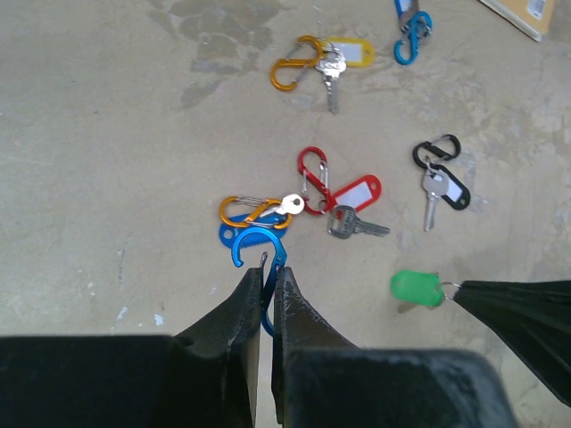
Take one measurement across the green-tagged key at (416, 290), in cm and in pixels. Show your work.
Real size ≈ 2.3 cm
Opposite edges: (415, 302), (419, 272)
Apparent size = √((419 − 415)² + (302 − 272)²) = 30 px
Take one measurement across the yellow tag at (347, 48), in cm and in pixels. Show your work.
Real size ≈ 2.3 cm
Opposite edges: (347, 37), (347, 65)
Apparent size = 65 − 37 = 28 px
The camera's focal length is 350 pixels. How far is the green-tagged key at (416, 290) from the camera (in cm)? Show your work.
Distance from the camera = focal length × real size ÷ apparent size = 350 × 2.3 ÷ 30 = 26.8 cm
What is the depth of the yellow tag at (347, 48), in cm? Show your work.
Distance from the camera = focal length × real size ÷ apparent size = 350 × 2.3 ÷ 28 = 28.7 cm
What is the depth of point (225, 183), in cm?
23.9
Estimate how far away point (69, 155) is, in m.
0.211
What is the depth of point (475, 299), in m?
0.203
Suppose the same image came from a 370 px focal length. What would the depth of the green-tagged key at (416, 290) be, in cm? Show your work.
Distance from the camera = focal length × real size ÷ apparent size = 370 × 2.3 ÷ 30 = 28.4 cm
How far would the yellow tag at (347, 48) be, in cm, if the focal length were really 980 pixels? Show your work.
Distance from the camera = focal length × real size ÷ apparent size = 980 × 2.3 ÷ 28 = 80.5 cm
